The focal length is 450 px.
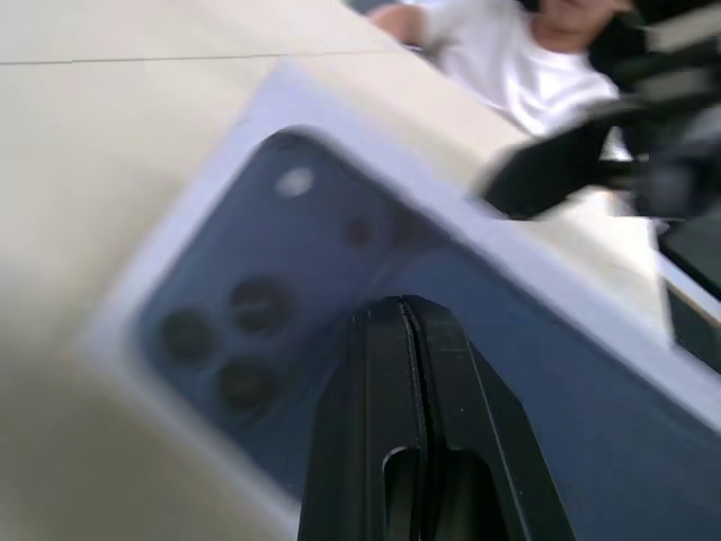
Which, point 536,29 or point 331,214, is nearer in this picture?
point 331,214

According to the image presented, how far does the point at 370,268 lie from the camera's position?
105mm

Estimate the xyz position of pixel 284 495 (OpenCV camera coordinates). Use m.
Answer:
(-0.019, 0.055, 0.108)

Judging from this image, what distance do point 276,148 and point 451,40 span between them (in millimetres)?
929

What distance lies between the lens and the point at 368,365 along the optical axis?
0.068m

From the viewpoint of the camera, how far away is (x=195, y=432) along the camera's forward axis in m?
0.108

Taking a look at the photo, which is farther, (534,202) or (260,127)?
(534,202)

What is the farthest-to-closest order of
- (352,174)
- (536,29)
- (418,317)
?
(536,29)
(352,174)
(418,317)

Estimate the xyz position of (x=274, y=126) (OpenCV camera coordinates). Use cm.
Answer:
(-2.1, -3.4, 10.4)

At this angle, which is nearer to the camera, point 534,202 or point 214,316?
point 214,316

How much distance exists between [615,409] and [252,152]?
0.104 m

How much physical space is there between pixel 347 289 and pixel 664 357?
2.91 inches

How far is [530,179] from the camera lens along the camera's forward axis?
0.138 metres

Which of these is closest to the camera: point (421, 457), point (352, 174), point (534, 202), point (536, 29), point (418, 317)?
point (421, 457)

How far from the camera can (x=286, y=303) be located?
0.347ft

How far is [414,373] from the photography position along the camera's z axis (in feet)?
0.221

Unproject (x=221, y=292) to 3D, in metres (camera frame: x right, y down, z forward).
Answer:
(-0.034, 0.005, 0.106)

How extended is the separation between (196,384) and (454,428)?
70mm

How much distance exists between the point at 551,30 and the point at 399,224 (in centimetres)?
87.4

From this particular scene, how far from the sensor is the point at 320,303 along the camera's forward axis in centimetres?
10.5

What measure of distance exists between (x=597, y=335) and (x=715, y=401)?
0.032 meters

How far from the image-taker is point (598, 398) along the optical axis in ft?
0.329

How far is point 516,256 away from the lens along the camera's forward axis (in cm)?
10.8
